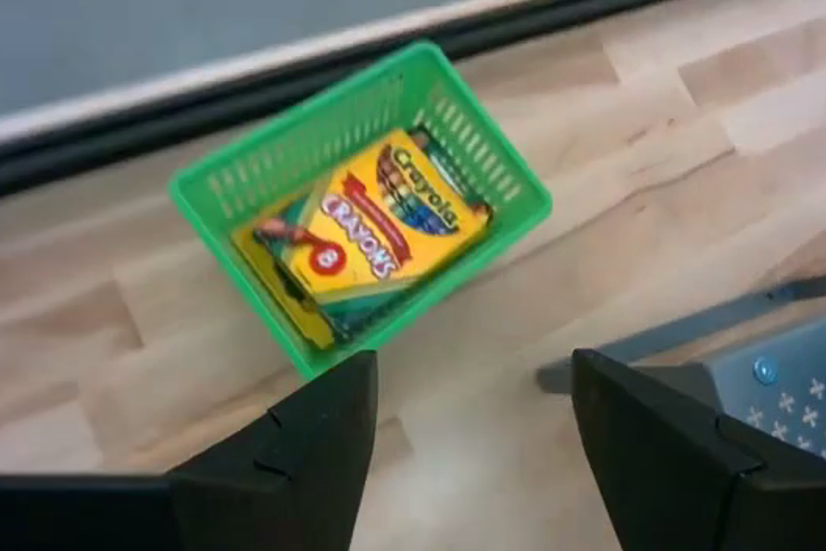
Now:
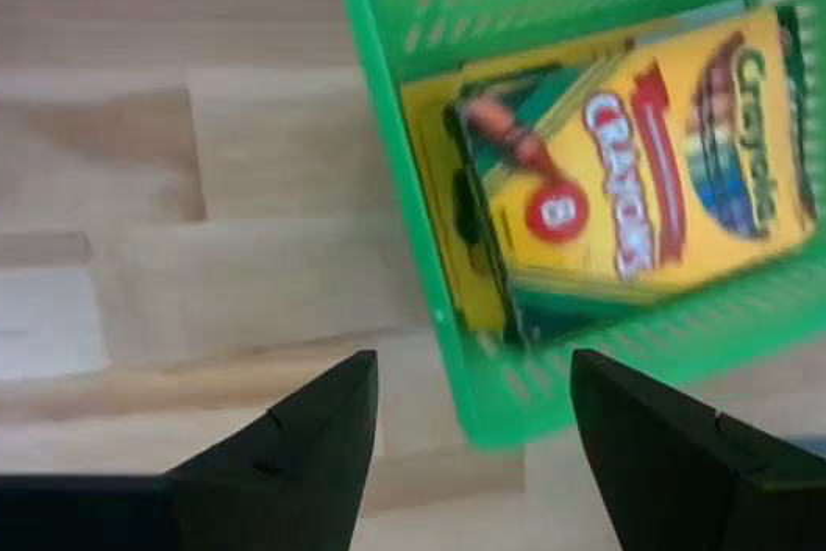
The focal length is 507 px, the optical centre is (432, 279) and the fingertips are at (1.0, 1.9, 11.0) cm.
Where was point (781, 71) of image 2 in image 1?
[420, 151]
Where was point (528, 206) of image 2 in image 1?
[310, 262]
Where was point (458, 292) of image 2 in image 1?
[304, 330]
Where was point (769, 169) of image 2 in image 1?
[440, 197]
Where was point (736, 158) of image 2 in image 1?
[418, 199]
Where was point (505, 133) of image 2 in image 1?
[283, 231]
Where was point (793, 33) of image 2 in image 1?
[429, 135]
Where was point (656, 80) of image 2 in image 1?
[353, 179]
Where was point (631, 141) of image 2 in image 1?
[353, 211]
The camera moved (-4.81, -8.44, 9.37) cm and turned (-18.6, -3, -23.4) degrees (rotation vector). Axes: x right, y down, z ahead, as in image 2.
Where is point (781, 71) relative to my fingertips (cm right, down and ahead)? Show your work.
Same point in image 1: (420, 151)
Lens distortion: small
Without the rotation = (420, 151) rotated by (18.6, 3, 23.4) degrees = (543, -30)
Parallax in x = 543 − 781 = -238 px
Pixels from centre = 543 − 432 = 111 px
Depth = (focal length × move right − pixels from centre × move ahead) / parallax = (507 × (-4.81) − 111 × 9.37) / (-238) = (-2438.67 − 1040.07) / (-238) = -3478.74 / (-238) = 14.6 cm
Right of the camera ≈ 10.2 cm
Down from the camera ≈ -6.1 cm
Offset = (right, down, depth) − fingertips = (10.2, -6.1, 14.6) − (1.0, 1.9, 11.0) = (9.2, -8.0, 3.6) cm
Is that point where the fingertips would close? no
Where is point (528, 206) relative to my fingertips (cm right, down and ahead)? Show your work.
Same point in image 1: (310, 262)
Lens distortion: small
Without the rotation = (310, 262) rotated by (18.6, 3, 23.4) degrees = (381, 48)
Parallax in y = 48 − 206 = -158 px
Pixels from centre = 48 − 279 = -231 px
Depth = (focal length × move down − pixels from centre × move ahead) / parallax = (507 × (-8.44) − (-231) × 9.37) / (-158) = (-4279.08 − (-2164.47)) / (-158) = -2114.61 / (-158) = 13.4 cm
Right of the camera = (x − centre x) × depth / focal length = (528 − 432) × 13.4 / 507 = 2.5 cm
Down from the camera = (y − centre y) × depth / focal length = (206 − 279) × 13.4 / 507 = -1.9 cm
Offset = (right, down, depth) − fingertips = (2.5, -1.9, 13.4) − (1.0, 1.9, 11.0) = (1.5, -3.8, 2.4) cm
Is that point where the fingertips would close? no
